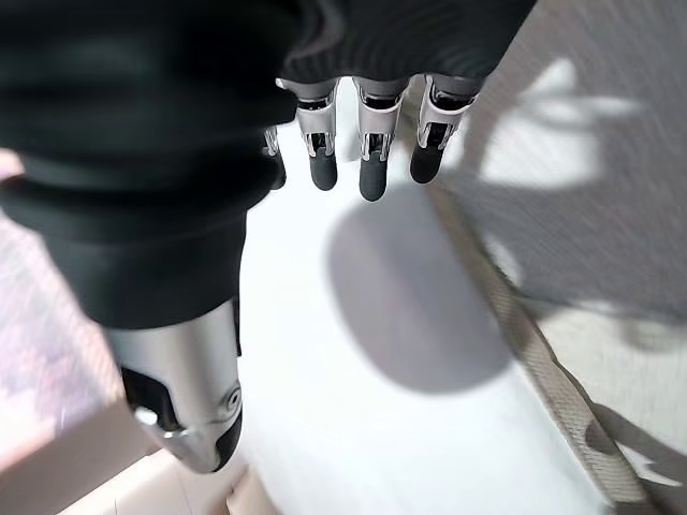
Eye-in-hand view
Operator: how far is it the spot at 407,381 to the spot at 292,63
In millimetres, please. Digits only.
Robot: 317
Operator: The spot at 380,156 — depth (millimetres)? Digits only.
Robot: 201
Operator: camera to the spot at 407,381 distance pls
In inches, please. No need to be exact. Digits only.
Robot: 13
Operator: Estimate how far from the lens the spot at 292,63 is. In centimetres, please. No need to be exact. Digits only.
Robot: 7
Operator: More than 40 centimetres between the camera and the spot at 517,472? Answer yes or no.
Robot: No.
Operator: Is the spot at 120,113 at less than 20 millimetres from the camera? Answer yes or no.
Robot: No.
